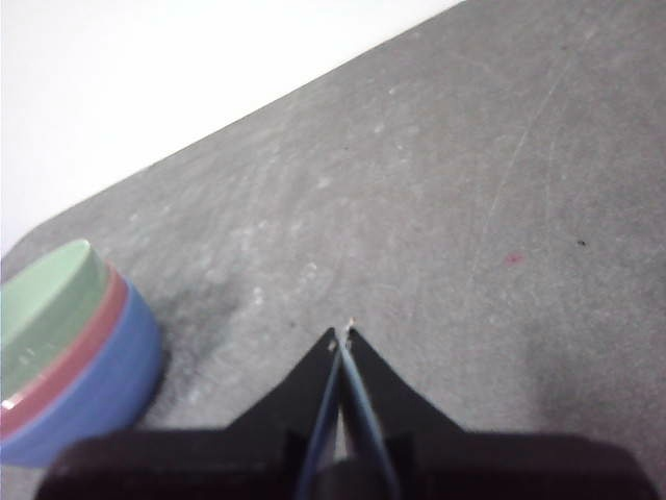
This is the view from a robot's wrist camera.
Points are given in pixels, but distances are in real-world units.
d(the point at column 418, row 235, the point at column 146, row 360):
21 cm
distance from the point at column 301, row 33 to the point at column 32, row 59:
45 cm
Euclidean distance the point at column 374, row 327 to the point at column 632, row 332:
14 cm
